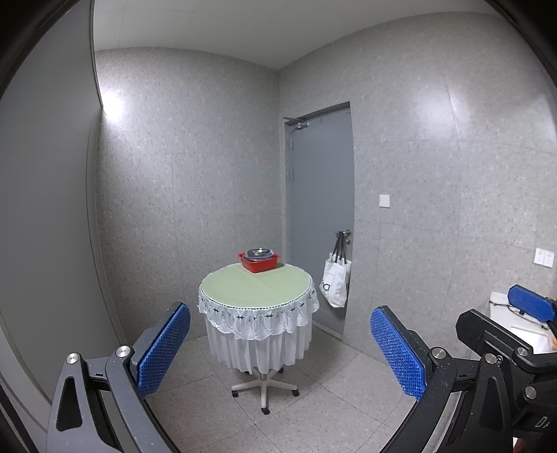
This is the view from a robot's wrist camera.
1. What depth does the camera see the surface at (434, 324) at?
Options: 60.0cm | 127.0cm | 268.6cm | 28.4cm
127.0cm
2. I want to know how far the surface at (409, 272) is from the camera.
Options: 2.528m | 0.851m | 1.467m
1.467m
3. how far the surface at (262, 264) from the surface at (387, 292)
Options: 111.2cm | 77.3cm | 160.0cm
111.2cm
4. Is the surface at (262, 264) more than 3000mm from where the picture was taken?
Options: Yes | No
No
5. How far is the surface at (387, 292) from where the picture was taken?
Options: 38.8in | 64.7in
64.7in
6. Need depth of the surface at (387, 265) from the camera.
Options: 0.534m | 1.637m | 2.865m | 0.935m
1.637m
